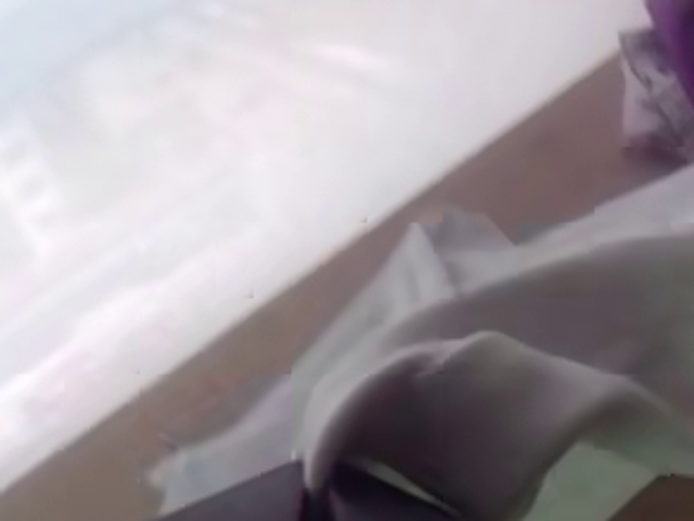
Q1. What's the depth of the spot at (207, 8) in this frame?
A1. 0.724 metres

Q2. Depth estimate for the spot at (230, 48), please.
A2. 0.758 metres

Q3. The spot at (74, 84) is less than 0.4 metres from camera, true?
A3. no

